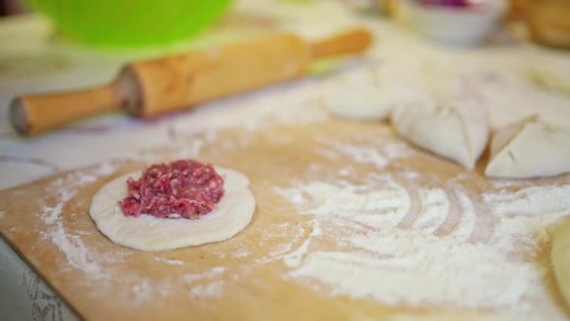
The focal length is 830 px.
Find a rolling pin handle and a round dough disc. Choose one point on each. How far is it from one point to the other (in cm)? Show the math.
Rolling pin handle: at (60, 108), depth ≈ 74.7 cm
Round dough disc: at (172, 227), depth ≈ 61.5 cm
Offset across the image ≈ 15.2 cm
Depth offset = 74.7 − 61.5 = 13.2 cm
Total distance = √(offset across the image² + depth offset²) = √(15.2² + 13.2²) = 20.1 cm
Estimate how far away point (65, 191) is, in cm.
67.2
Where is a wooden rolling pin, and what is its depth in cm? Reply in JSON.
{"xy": [184, 78], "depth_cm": 81.0}
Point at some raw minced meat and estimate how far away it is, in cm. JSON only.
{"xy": [174, 190], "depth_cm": 63.4}
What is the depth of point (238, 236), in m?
0.62
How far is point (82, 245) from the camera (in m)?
0.60
